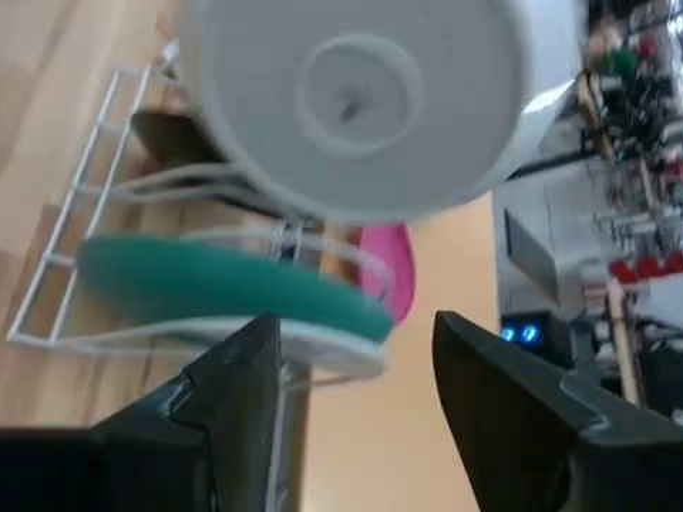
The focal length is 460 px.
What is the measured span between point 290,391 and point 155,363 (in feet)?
0.622

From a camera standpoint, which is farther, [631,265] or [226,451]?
[631,265]

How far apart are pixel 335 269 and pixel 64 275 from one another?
372 millimetres

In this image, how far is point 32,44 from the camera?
39.8 centimetres

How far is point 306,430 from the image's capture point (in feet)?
1.901

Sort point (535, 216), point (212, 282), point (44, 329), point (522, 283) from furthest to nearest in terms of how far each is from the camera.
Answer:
point (535, 216), point (522, 283), point (44, 329), point (212, 282)

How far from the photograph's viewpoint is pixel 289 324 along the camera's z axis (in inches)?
11.22

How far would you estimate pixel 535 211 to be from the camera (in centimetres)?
414.0

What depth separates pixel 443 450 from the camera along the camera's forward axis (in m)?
0.840

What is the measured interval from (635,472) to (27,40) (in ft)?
1.685

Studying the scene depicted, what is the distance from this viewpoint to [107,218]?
0.426m

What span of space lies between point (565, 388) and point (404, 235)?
2.468ft

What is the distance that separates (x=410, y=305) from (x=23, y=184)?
0.585m

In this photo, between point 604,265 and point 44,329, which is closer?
point 44,329

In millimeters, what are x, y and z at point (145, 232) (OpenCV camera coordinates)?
(-197, -24, 455)

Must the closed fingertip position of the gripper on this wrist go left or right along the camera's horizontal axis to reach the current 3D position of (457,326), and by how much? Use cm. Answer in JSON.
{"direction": "right", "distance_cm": 2.0}

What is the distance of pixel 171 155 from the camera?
426 mm

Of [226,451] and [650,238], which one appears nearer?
[226,451]

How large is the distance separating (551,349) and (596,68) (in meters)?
1.698

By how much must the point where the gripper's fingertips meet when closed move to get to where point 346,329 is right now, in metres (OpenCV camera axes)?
(-0.001, 0.029, 0.189)

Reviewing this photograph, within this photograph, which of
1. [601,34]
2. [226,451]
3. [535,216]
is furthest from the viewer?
[535,216]

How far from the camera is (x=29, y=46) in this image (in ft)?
1.299

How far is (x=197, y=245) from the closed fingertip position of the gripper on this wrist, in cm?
21.8

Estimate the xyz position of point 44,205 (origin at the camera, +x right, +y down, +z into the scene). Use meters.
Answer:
(-0.256, -0.044, 0.382)

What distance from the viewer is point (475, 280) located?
1098 millimetres

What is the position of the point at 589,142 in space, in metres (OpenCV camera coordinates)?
(1.587, -0.726, 3.056)

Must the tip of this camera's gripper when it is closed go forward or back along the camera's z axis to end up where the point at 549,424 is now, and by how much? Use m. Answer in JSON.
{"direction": "back", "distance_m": 0.044}
